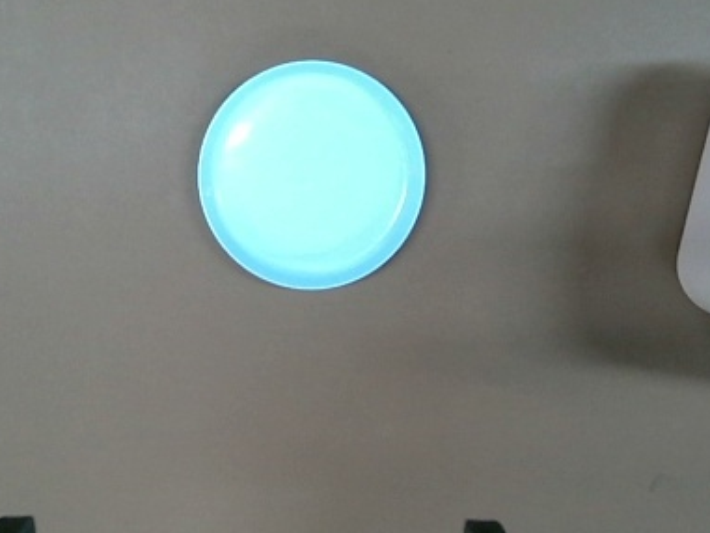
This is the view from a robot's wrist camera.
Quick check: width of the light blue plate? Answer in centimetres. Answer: 18.9 cm
